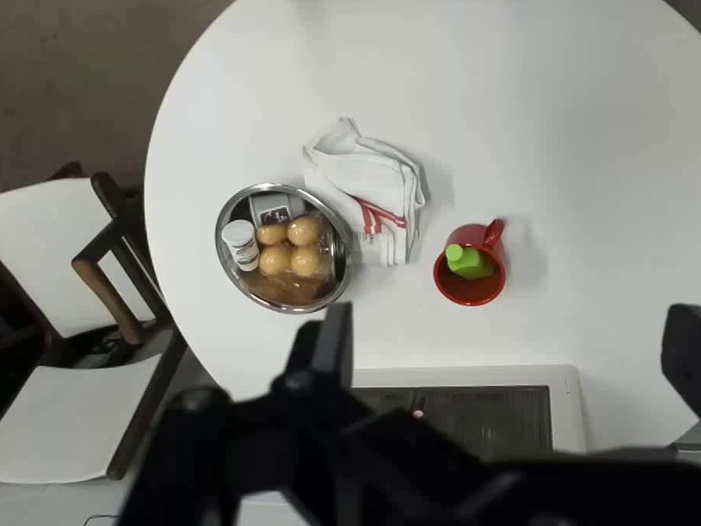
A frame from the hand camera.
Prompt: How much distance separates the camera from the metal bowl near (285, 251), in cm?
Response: 79.3

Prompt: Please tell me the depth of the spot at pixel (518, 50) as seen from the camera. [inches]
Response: 26.0

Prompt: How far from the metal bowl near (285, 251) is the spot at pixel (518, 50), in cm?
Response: 39.7

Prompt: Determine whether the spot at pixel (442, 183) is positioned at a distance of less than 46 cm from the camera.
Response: Nope.

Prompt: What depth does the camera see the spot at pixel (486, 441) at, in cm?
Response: 76.7

